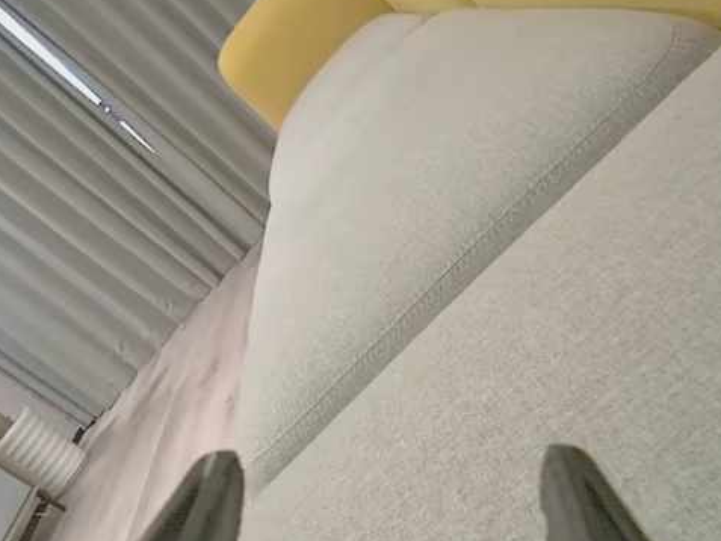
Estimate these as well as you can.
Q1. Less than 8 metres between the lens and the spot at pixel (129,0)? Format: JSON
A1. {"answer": true}

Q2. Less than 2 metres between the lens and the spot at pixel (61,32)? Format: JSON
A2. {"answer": false}

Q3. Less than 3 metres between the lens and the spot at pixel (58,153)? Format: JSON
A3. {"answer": false}

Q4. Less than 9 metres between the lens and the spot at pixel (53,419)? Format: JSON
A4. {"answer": true}

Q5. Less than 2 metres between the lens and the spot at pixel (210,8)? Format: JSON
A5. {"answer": false}

